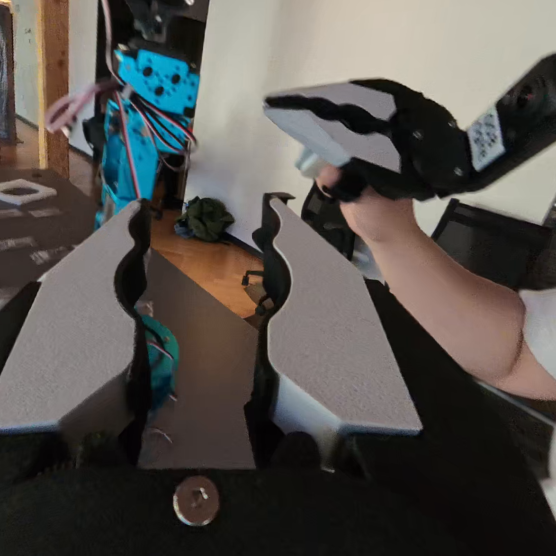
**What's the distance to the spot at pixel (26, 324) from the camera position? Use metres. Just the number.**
0.074

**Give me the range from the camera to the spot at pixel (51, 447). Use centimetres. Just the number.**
6.0

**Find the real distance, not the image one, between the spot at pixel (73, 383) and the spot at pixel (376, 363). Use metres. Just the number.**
0.057

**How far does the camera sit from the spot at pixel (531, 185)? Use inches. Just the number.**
82.2

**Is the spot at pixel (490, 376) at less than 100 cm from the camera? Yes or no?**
Yes.

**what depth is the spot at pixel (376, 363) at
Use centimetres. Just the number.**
8.0

